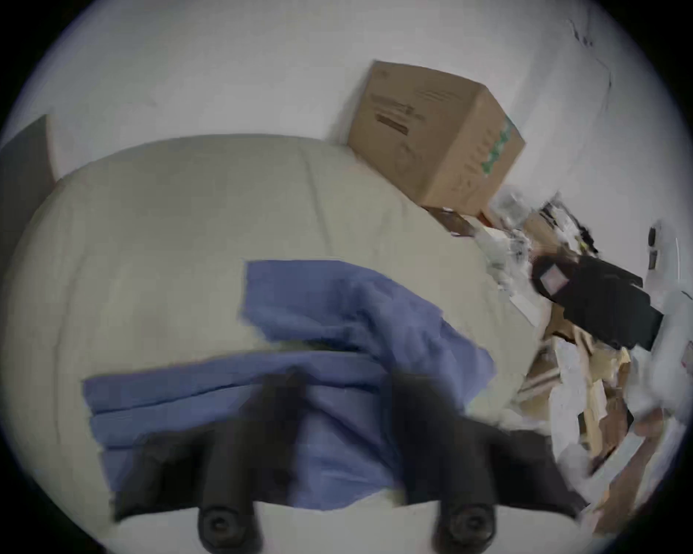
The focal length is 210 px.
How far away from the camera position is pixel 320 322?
0.864ft

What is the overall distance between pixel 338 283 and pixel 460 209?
2.593 feet

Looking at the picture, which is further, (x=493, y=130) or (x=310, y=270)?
(x=493, y=130)

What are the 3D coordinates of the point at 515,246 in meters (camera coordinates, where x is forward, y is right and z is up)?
(0.577, 0.593, 0.108)

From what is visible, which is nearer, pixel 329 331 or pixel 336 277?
pixel 329 331

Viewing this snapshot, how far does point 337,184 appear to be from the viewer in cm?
56.0

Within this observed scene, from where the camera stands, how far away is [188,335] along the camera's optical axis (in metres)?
0.197

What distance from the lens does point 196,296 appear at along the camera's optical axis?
23.0 cm

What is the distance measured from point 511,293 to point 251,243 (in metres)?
0.701

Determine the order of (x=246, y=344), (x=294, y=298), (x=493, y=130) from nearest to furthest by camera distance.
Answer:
1. (x=246, y=344)
2. (x=294, y=298)
3. (x=493, y=130)

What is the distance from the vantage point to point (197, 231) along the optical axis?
0.971 ft

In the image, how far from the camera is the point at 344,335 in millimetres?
241

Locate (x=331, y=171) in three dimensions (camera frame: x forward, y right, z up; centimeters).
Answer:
(62.2, -4.6, 34.3)

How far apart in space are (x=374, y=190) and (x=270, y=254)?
441 mm

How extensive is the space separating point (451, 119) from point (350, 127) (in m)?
0.585

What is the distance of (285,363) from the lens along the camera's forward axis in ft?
0.625

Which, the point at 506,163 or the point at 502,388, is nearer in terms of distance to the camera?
the point at 502,388

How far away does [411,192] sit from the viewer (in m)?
0.699

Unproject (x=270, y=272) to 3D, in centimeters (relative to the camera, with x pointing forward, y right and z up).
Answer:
(29.5, -11.2, 0.8)

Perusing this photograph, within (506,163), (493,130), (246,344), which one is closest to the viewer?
(246,344)

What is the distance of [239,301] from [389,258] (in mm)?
283

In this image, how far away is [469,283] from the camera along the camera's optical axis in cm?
46.3

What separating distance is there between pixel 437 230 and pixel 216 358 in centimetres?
62.9
